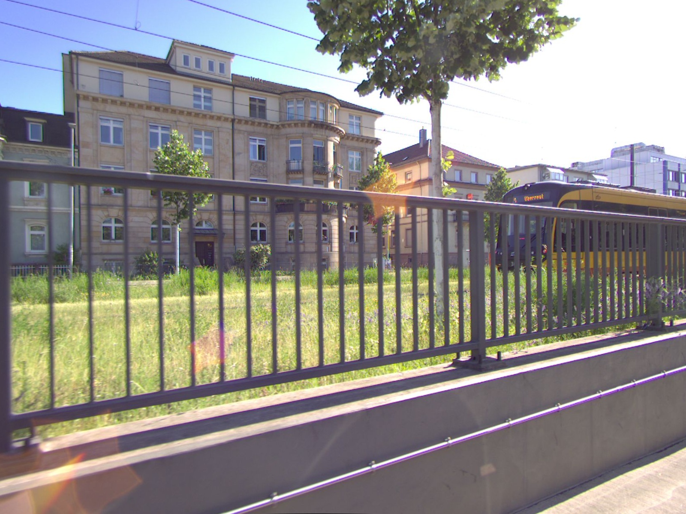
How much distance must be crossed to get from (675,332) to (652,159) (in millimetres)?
96943

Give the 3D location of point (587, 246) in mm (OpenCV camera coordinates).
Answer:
(1949, -78, 3484)

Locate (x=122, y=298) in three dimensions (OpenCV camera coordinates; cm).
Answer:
(-548, 99, 1019)

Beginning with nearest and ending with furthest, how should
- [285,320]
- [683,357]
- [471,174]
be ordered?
1. [683,357]
2. [285,320]
3. [471,174]

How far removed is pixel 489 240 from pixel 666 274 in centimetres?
268

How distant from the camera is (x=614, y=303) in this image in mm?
3795

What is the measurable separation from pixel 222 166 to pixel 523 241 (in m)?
36.6

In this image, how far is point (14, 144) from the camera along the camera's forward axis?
2869 cm

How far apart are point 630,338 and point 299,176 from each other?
37430 millimetres

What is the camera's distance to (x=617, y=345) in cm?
334

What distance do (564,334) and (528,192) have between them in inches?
419

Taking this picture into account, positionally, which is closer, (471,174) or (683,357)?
(683,357)

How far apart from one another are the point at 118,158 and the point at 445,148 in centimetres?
3419

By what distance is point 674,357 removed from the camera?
3875mm

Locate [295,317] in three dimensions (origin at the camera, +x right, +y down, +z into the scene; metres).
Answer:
(-0.67, 0.80, 5.81)

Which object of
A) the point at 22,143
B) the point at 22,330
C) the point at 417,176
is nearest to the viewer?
the point at 22,330

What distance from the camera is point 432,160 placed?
180 inches

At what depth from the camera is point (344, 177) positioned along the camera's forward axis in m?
43.8

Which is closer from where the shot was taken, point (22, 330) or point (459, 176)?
point (22, 330)

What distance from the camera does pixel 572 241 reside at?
3.38 meters

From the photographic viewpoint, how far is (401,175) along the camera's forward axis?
5356cm

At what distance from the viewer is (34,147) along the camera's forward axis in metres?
29.3

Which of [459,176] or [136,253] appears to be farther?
[459,176]
